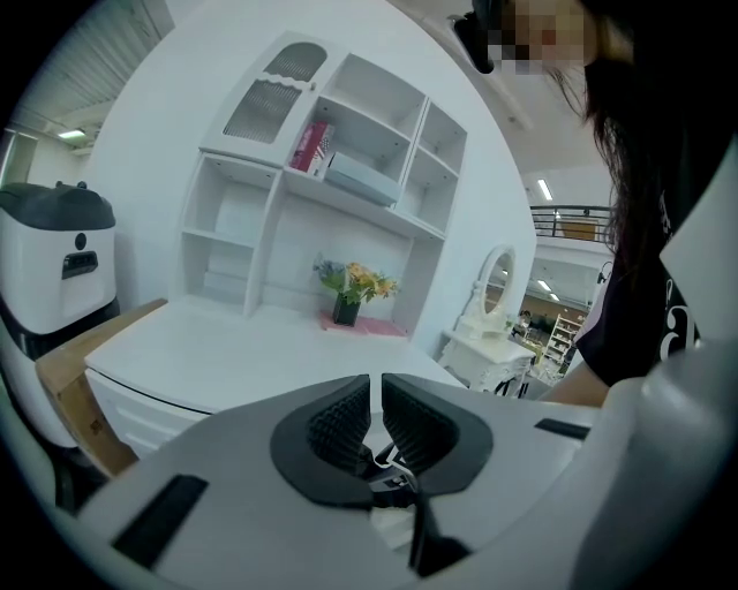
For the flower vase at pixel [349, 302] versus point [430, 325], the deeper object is point [430, 325].
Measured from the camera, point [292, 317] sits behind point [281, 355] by 0.246 m.
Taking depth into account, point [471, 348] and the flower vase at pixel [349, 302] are 0.889 m apart.
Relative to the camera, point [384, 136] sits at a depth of 0.562 m.
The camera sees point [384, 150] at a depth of 0.649 m.
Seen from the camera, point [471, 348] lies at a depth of 1.023 m.
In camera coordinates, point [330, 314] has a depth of 0.786 m.
